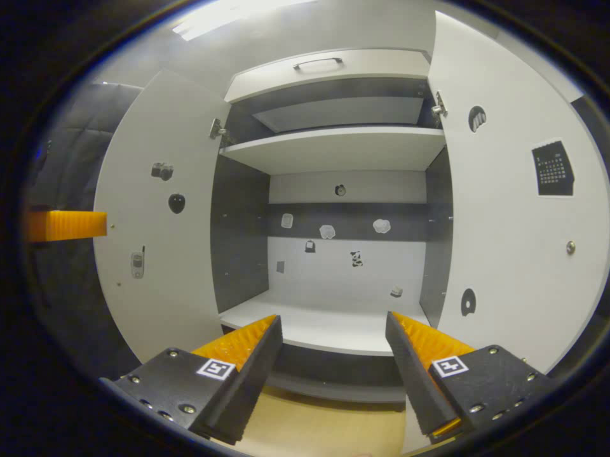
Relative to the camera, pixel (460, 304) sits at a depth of 18 cm.
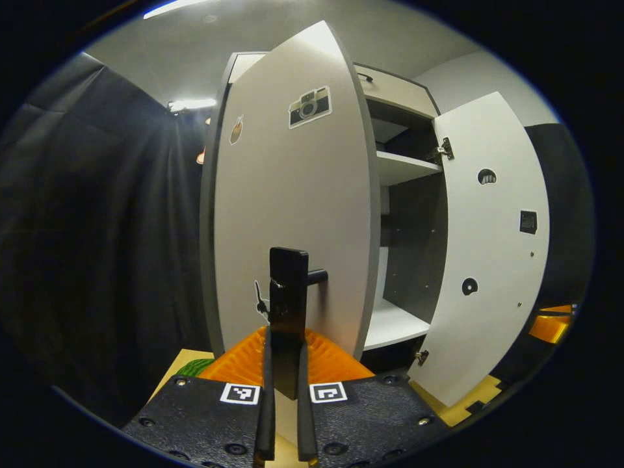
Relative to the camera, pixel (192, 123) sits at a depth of 80 cm.
